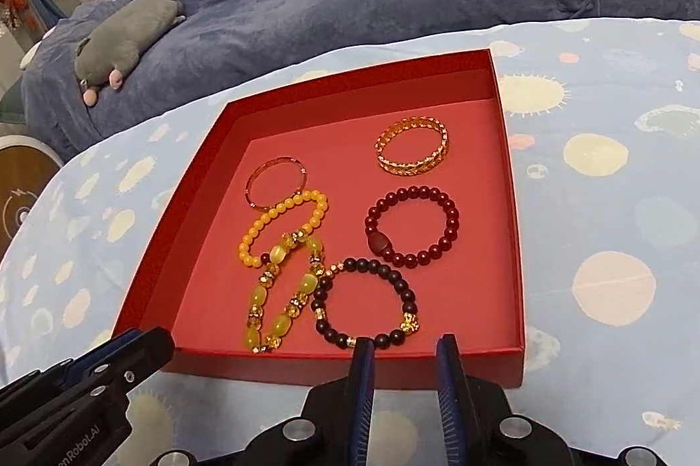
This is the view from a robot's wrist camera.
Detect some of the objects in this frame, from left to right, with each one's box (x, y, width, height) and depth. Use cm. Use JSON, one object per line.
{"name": "red box", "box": [116, 50, 409, 340], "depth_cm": 28.8}
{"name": "gold bracelet", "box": [238, 190, 90, 78], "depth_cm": 26.5}
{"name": "gold bracelet", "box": [244, 230, 81, 124], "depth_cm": 23.7}
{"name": "black bead bracelet", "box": [310, 257, 109, 92], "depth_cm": 21.7}
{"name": "dark red bead bracelet", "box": [365, 185, 94, 84], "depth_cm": 25.4}
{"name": "gold bracelet", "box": [375, 116, 73, 60], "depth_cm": 28.8}

